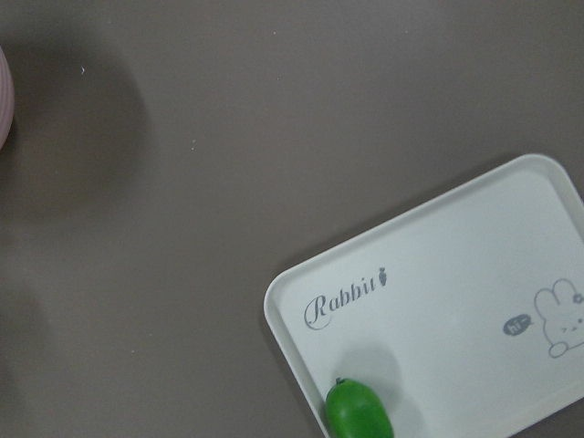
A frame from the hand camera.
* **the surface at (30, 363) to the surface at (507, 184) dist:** 18.3 inches.
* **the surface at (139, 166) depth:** 15.4 inches.
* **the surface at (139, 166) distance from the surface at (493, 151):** 12.9 inches.
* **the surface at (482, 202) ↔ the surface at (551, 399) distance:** 7.5 inches.
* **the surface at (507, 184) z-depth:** 15.5 inches.
